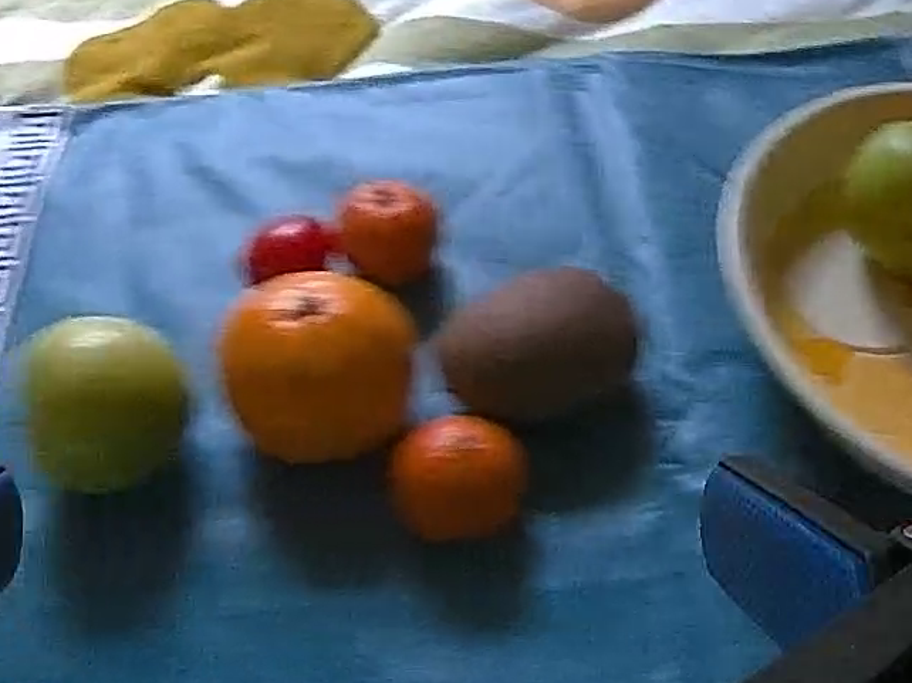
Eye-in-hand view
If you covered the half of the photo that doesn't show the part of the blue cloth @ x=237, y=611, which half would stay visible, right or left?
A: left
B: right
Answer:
A
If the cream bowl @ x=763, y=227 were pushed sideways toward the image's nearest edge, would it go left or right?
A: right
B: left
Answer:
A
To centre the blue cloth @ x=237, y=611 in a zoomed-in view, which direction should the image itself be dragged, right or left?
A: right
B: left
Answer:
A
